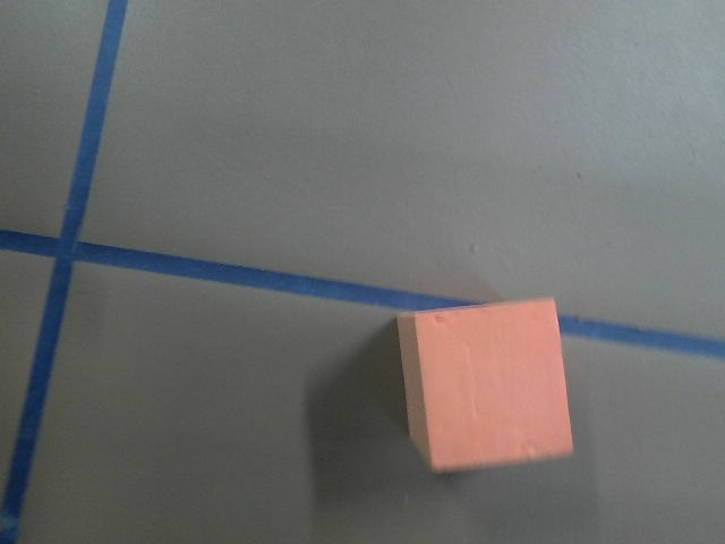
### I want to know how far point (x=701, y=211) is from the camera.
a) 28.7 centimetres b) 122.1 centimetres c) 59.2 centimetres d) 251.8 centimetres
a) 28.7 centimetres

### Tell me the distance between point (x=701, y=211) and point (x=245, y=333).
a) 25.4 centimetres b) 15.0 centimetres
a) 25.4 centimetres

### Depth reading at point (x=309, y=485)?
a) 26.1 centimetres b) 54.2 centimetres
a) 26.1 centimetres

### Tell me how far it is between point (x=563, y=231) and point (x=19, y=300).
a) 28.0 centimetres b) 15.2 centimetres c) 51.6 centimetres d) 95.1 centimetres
a) 28.0 centimetres

